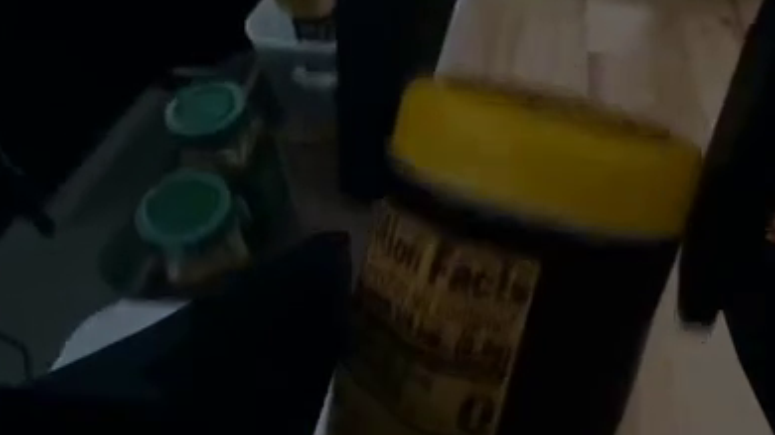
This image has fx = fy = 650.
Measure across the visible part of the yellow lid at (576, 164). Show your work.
Physical size ≈ 4.2 cm
Endpoints: (398, 121), (692, 192)
Size in pixels = √((692 - 398)² + (192 - 121)²) = 302 px
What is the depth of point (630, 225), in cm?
8.3
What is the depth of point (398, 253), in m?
0.089
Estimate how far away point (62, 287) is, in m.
1.451
